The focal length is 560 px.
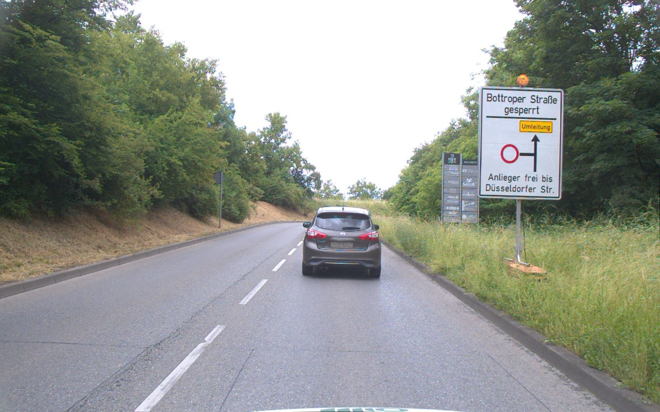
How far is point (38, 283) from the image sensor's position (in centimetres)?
944

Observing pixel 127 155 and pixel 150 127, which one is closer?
pixel 127 155

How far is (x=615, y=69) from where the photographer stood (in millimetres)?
18815

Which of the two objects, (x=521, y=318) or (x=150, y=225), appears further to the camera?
(x=150, y=225)

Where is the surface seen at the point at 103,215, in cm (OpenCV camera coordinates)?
(-817, 43, 1956)

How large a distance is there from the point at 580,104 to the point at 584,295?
1476 cm

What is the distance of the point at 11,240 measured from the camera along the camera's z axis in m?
12.7

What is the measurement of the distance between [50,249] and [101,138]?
3.51 metres

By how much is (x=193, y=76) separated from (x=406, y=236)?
508 inches

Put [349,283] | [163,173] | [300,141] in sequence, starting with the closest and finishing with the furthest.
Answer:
[349,283], [163,173], [300,141]

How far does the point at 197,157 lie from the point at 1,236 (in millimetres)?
10402

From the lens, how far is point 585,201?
78.8 feet

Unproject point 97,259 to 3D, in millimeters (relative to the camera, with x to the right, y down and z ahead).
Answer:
(-5330, 1216, 12447)

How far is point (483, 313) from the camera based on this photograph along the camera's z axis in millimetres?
8342

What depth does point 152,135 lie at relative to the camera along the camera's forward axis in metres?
22.2

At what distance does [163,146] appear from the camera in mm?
22466

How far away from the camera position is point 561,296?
697 cm

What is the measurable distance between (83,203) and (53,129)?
552 centimetres

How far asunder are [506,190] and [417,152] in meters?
26.0

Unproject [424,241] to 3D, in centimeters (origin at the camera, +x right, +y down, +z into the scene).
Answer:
(241, 101, 1493)

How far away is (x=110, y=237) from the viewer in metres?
17.7

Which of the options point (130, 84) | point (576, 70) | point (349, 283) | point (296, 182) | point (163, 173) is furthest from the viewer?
point (296, 182)

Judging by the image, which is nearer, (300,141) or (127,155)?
(127,155)
